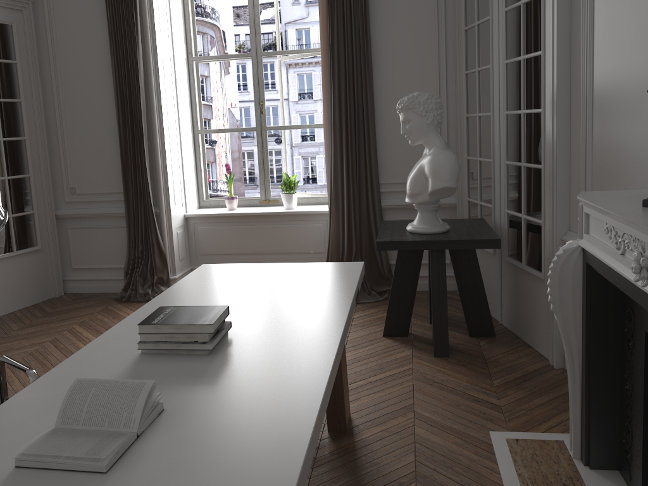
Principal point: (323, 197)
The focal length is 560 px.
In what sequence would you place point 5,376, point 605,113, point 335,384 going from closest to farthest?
point 5,376, point 335,384, point 605,113

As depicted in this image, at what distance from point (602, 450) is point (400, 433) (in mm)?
870

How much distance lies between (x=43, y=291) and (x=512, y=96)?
4398 mm

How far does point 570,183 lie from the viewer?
3.15m

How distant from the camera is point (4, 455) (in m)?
1.31

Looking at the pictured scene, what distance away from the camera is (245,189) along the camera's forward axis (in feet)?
28.4

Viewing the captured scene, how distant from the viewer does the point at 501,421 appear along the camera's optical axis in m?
2.74

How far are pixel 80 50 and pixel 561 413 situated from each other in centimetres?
479

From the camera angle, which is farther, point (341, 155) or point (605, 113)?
point (341, 155)

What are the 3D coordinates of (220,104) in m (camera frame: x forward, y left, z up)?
(8.47, 1.57, 1.42)

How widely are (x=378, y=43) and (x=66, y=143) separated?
3031 mm

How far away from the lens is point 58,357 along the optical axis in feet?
12.6

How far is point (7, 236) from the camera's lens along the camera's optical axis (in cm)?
486

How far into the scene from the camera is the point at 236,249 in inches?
217

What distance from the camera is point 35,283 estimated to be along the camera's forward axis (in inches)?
201

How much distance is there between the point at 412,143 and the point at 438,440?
5.95ft

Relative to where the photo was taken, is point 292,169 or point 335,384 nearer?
point 335,384

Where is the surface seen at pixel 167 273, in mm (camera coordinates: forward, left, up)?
(5136, 1438, -699)

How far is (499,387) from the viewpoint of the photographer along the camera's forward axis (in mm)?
3084

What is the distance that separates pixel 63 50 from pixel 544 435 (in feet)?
16.1

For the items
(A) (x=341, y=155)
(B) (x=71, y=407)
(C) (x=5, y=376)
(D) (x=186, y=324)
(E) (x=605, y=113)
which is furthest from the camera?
(A) (x=341, y=155)

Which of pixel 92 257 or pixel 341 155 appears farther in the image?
pixel 92 257

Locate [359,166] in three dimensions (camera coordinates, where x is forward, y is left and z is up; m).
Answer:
(4.73, -0.30, 0.26)
